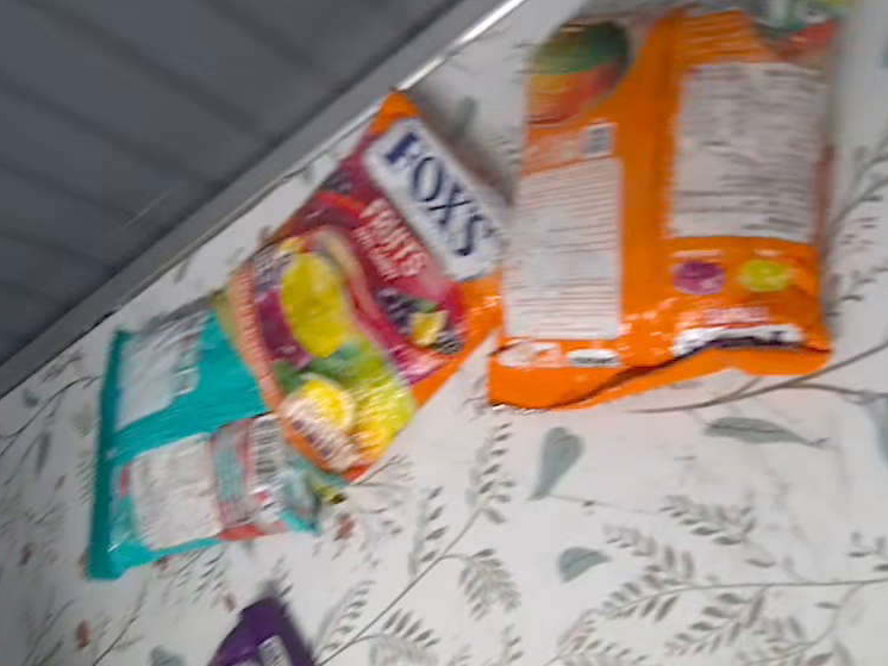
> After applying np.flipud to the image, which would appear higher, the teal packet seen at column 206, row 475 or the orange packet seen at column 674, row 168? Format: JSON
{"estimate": "the teal packet"}
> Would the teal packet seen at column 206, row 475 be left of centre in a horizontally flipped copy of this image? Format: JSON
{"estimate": "no"}
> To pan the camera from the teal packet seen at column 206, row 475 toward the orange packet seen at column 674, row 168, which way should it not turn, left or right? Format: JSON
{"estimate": "left"}
